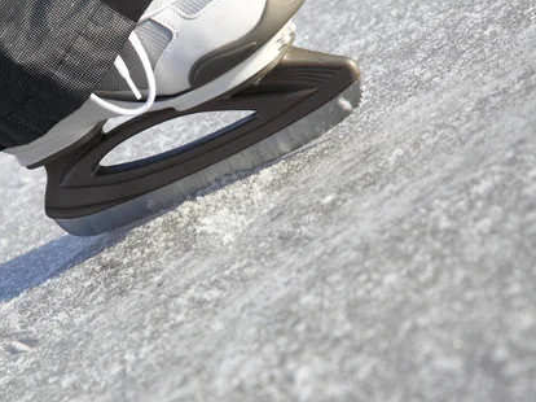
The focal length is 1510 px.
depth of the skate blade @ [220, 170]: 131.1cm
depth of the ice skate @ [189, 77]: 124.4cm
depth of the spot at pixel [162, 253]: 125.0cm
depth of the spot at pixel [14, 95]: 122.6cm
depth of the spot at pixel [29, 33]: 120.2cm
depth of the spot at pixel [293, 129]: 129.2cm
